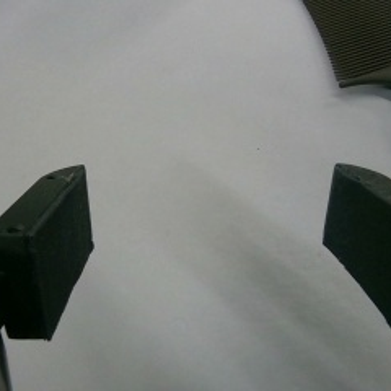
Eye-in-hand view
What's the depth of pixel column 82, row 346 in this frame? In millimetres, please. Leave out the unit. 145
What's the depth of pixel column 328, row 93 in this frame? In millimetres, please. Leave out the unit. 182
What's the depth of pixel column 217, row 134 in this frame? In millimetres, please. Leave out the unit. 183
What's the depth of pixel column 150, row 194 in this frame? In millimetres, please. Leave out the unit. 174
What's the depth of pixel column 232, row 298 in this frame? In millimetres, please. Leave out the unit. 143
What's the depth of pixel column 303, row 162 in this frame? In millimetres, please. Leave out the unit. 166
